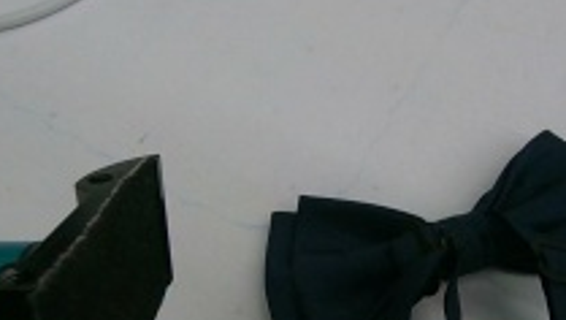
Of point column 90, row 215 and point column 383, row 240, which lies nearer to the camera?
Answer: point column 90, row 215
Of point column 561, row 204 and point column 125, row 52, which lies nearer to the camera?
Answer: point column 561, row 204
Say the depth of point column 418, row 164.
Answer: 206mm
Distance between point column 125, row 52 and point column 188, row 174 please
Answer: 68mm
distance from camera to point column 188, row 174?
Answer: 211mm
